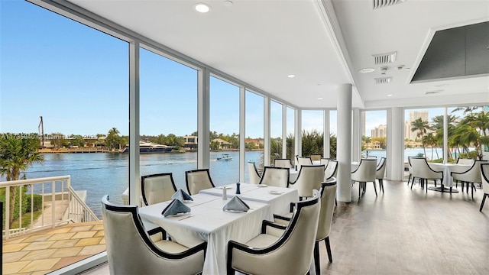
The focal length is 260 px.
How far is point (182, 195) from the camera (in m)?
2.880
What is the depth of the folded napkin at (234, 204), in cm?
250.6
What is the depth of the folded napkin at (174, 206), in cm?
237.1
